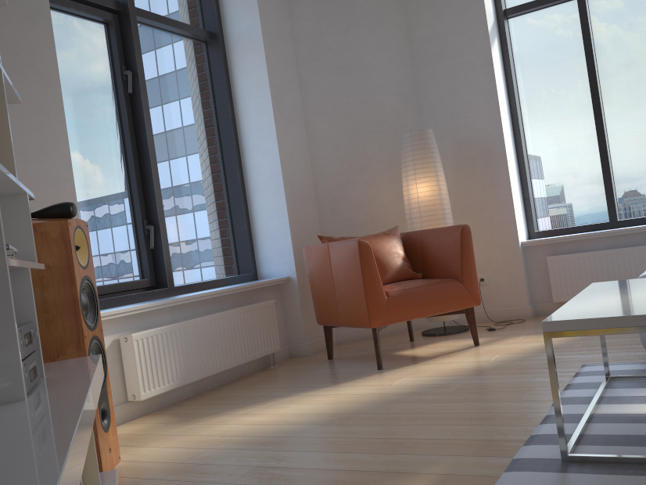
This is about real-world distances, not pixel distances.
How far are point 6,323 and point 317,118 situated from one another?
4095 millimetres

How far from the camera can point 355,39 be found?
18.5 ft

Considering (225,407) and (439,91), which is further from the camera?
(439,91)

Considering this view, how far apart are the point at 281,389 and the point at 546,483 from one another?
2156 mm

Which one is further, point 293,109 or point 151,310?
point 293,109

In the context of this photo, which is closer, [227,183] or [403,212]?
[227,183]

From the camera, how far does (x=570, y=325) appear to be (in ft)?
6.92

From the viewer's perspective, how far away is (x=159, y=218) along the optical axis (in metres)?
4.38

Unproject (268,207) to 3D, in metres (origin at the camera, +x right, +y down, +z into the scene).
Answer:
(-0.41, -0.26, 5.16)

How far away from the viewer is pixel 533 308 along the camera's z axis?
18.1ft

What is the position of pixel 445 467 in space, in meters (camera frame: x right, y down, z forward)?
(0.40, 0.73, 2.27)

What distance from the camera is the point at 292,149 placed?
17.3 feet

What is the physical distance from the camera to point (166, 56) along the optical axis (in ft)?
15.9

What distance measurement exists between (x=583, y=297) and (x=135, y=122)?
2.98 meters

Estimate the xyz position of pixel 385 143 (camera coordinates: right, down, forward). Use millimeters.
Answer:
(511, -805, 5666)

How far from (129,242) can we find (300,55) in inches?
85.6

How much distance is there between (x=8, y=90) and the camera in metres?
2.28

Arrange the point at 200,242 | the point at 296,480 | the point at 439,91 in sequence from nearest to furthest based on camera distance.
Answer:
the point at 296,480 → the point at 200,242 → the point at 439,91

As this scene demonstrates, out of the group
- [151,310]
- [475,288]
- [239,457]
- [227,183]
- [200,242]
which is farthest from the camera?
[227,183]

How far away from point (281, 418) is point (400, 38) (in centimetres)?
363

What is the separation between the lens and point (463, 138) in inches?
220

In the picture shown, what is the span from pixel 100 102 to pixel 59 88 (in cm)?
87

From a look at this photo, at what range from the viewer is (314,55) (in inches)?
218
